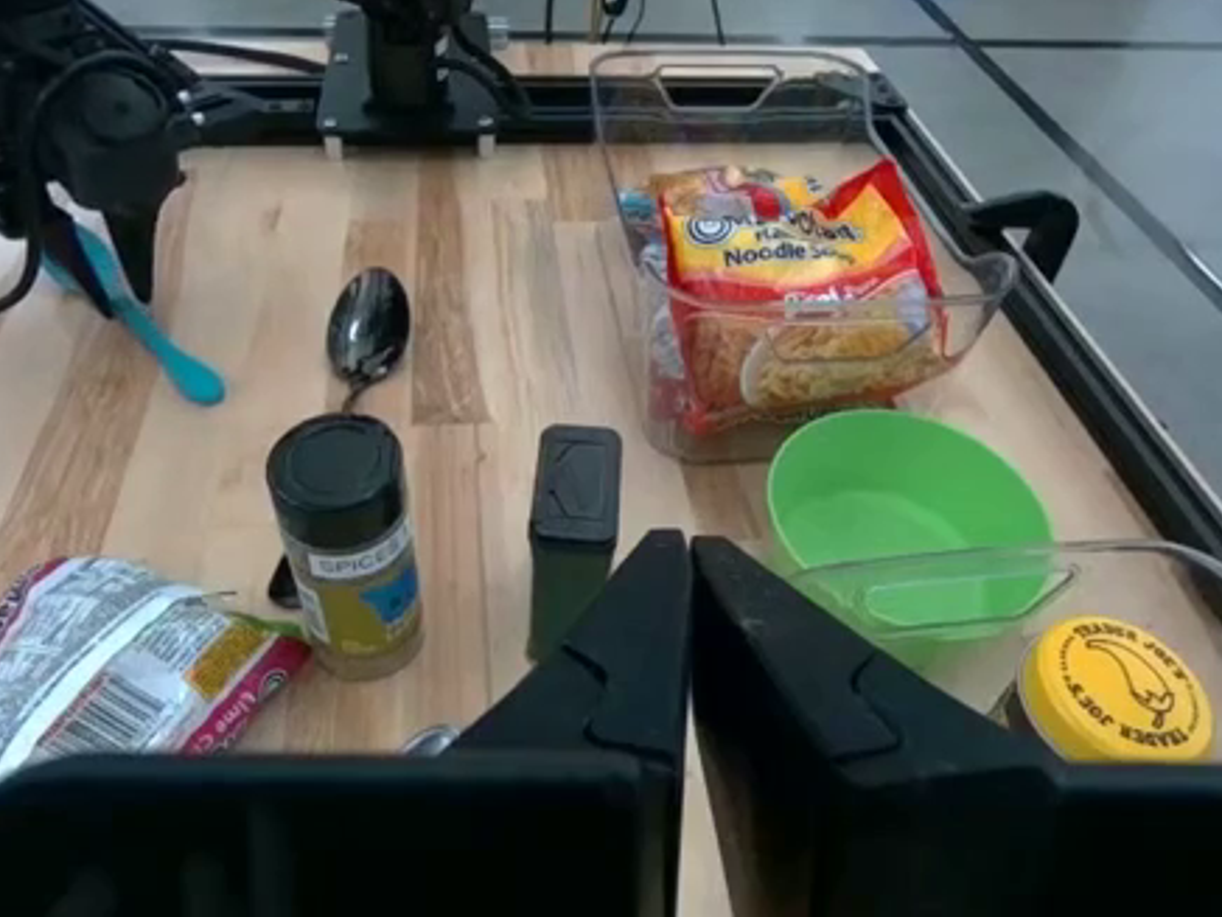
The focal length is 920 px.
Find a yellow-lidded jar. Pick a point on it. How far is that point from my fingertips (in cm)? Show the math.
Where the fingertips would meet: pixel (695, 572), depth ≈ 10.9 cm
Yellow-lidded jar: pixel (1114, 702), depth ≈ 24.4 cm
Forward = object depth - fingertip depth = 24.4 - 10.9 = 13.5 cm
Right of the fingertips ≈ 12.6 cm
Down from the fingertips ≈ 5.8 cm
Distance = sqrt(forward^2 + right^2 + down^2) = sqrt(13.5^2 + 12.6^2 + 5.8^2) = 19.4 cm
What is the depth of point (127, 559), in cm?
39.0
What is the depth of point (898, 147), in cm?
69.3
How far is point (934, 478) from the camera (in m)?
0.425
